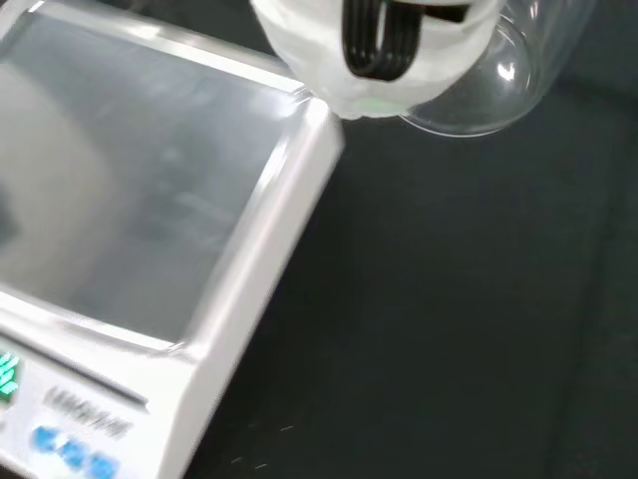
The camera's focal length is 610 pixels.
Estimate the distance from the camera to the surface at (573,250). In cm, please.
33.7
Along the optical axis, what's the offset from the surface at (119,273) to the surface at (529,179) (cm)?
7.8
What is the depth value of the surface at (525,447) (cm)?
30.2
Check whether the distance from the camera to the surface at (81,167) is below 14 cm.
no
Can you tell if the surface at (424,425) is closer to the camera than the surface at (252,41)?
yes
